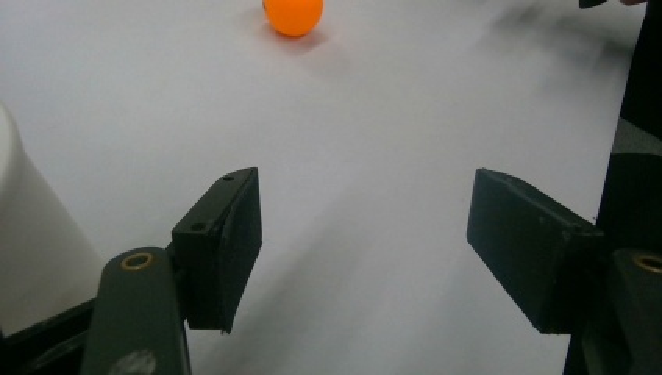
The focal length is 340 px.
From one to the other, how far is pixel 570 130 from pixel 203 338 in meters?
0.26

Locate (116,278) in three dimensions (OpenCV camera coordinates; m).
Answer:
(-0.040, 0.017, 0.062)

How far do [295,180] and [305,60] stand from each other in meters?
0.10

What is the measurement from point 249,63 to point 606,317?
21.0 cm

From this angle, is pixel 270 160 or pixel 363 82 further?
pixel 363 82

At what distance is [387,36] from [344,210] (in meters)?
0.17

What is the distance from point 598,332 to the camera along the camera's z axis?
0.07 m

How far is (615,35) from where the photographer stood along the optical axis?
13.13 inches

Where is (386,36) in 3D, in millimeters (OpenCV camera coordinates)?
(44, -117, 263)

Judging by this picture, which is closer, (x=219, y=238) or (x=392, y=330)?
(x=219, y=238)

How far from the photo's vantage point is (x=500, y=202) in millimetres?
89

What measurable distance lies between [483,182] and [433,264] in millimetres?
71

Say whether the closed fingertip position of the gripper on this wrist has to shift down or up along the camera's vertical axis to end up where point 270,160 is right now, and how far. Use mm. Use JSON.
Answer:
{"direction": "up", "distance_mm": 20}

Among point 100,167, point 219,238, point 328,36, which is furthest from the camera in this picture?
point 328,36

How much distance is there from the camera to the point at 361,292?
5.64 inches

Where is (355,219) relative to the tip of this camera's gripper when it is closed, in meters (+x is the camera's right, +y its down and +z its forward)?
(0.002, 0.009, 0.051)

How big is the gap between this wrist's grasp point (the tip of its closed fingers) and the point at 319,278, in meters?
0.05

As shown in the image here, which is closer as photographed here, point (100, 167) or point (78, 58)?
point (100, 167)

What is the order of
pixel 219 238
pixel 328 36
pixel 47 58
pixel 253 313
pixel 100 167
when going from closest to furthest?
pixel 219 238 → pixel 253 313 → pixel 100 167 → pixel 47 58 → pixel 328 36

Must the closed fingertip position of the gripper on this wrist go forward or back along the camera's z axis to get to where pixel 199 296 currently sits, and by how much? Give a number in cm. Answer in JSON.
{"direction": "back", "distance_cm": 4.1}

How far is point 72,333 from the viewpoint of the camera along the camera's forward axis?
0.06 metres

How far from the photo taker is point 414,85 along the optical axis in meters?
0.23

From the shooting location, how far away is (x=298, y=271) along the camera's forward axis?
14.4 centimetres

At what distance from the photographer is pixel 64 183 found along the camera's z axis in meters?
0.15

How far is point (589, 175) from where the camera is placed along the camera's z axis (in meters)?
0.21

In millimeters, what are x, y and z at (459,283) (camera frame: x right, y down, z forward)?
(60, 44, 154)

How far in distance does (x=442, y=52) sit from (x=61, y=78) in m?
0.25
